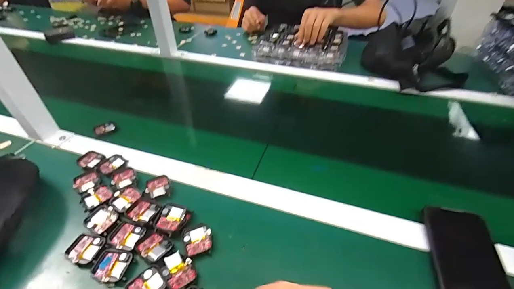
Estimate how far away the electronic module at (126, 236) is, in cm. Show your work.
Edge pixels: (107, 243), (146, 229)
True size ≈ 5.6 cm
Size in pixels = √((146 - 107)² + (243 - 229)²) = 41 px
Focal length ≈ 260 px
Depth = focal length · true size / size in pixels = 260 · 5.6 / 41 = 35.5 cm
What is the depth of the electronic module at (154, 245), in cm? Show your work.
Edge pixels: (142, 257), (166, 236)
True size ≈ 4.3 cm
Size in pixels = √((166 - 142)² + (257 - 236)²) = 32 px
Depth = focal length · true size / size in pixels = 260 · 4.3 / 32 = 34.9 cm
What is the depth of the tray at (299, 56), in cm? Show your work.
Edge pixels: (252, 45), (346, 51)
True size ≈ 30.4 cm
Size in pixels = √((346 - 252)² + (51 - 45)²) = 94 px
Depth = focal length · true size / size in pixels = 260 · 30.4 / 94 = 84.1 cm
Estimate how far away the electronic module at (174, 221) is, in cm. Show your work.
Edge pixels: (179, 205), (165, 234)
True size ≈ 4.5 cm
Size in pixels = √((179 - 165)² + (234 - 205)²) = 32 px
Depth = focal length · true size / size in pixels = 260 · 4.5 / 32 = 36.6 cm
